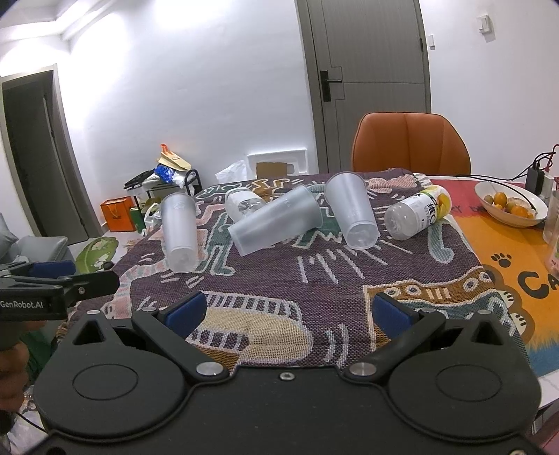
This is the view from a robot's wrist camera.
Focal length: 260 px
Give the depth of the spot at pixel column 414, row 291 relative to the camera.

0.295 m.

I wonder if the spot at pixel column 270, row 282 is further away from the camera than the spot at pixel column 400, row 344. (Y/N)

Y.

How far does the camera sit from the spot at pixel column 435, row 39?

1.114 m.

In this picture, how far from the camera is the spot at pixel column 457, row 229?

0.382 m.

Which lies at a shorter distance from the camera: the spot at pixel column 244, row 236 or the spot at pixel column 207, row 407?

The spot at pixel column 207, row 407.

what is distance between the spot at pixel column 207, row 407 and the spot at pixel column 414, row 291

0.311 m.

